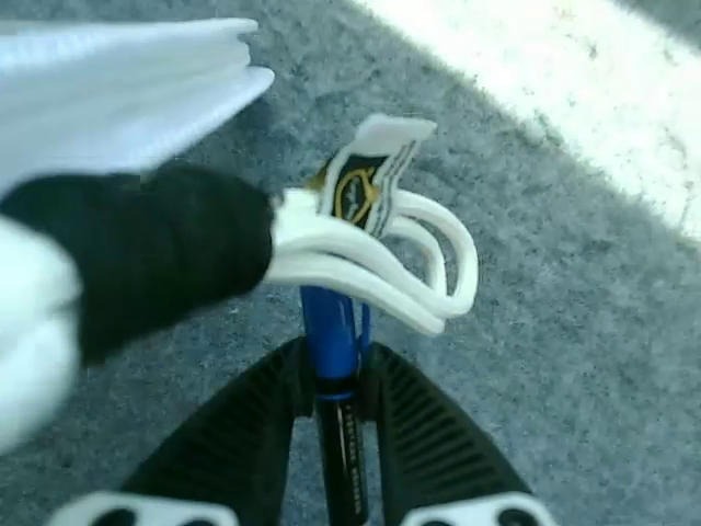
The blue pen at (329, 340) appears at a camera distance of 0.121 m.
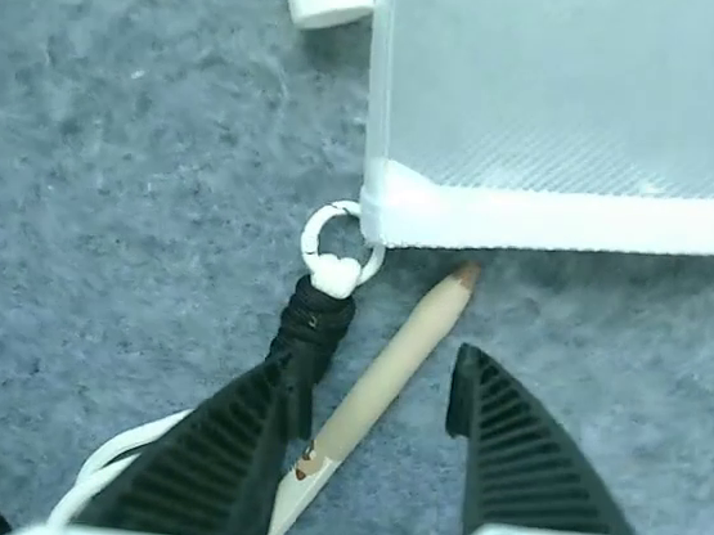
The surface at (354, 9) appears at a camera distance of 0.135 m.
